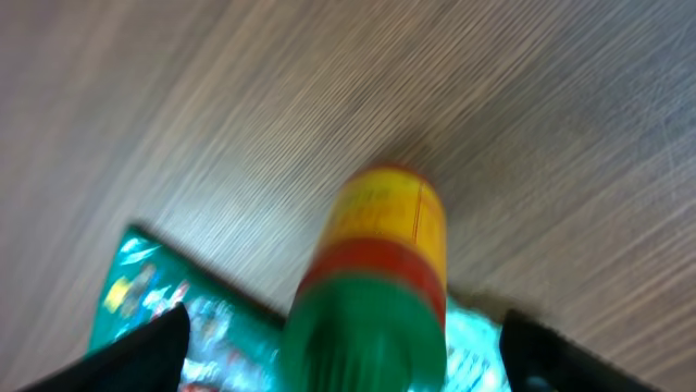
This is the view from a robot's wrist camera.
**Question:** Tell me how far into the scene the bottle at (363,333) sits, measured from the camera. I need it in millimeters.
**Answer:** 90 millimeters

